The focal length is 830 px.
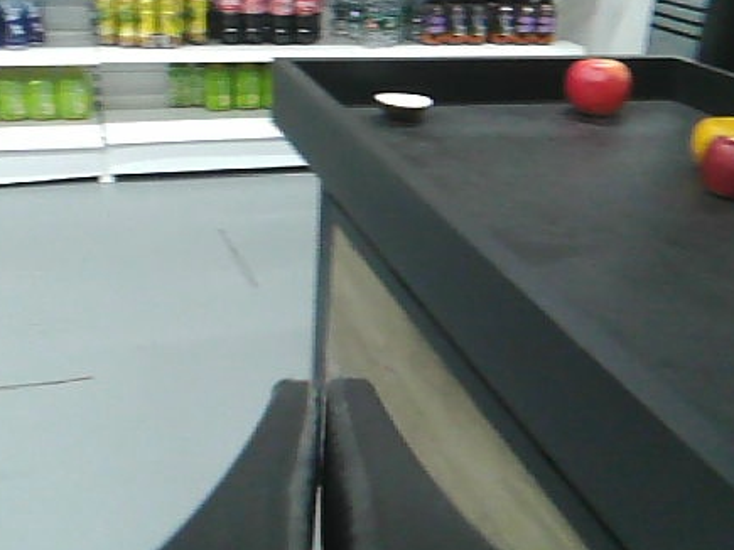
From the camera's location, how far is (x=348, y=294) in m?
1.27

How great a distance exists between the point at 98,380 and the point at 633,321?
134.2 cm

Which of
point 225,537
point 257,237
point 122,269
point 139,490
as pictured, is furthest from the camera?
point 257,237

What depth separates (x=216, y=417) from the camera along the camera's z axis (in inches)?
67.46

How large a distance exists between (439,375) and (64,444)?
932 mm

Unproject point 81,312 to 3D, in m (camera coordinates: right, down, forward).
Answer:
(-0.706, 0.095, 2.049)

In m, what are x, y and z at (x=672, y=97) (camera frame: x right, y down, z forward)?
(0.534, -0.314, 1.493)

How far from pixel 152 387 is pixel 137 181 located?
1.28 metres

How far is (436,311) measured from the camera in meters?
0.82

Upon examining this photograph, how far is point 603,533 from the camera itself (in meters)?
0.68

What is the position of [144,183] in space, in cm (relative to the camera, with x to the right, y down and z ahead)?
(-77.9, -32.1, 287.6)

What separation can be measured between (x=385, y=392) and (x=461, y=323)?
42.5 cm

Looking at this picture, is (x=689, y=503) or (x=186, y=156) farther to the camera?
(x=186, y=156)

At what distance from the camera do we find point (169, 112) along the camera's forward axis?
3.13 metres

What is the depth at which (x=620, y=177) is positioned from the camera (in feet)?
3.57

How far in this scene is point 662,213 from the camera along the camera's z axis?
99.0cm

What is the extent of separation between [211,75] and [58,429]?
1780 mm

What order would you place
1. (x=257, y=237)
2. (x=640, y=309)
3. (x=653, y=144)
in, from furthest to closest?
1. (x=257, y=237)
2. (x=653, y=144)
3. (x=640, y=309)

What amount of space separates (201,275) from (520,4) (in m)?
1.75

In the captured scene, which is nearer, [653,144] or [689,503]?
[689,503]

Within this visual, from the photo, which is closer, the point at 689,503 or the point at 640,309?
the point at 689,503

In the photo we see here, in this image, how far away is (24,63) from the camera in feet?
8.76

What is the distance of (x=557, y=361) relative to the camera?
23.94 inches
